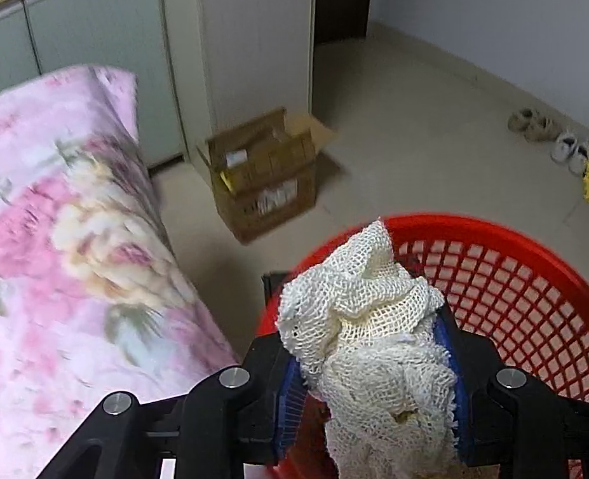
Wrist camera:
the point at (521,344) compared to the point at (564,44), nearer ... point at (521,344)
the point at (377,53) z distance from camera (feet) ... 6.4
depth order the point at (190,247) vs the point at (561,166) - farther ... point at (561,166)
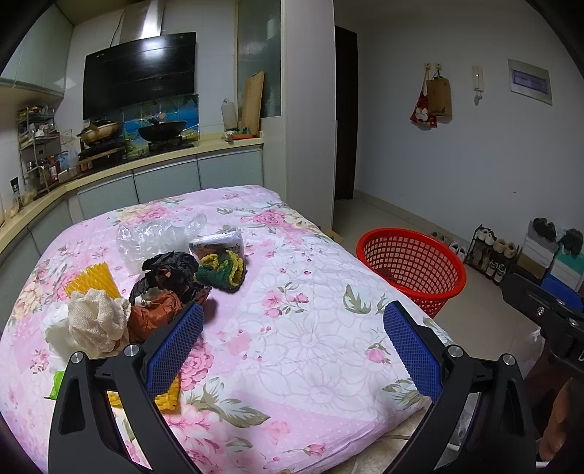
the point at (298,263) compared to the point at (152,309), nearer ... point at (152,309)
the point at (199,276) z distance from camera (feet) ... 0.9
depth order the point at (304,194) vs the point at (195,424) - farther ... point at (304,194)
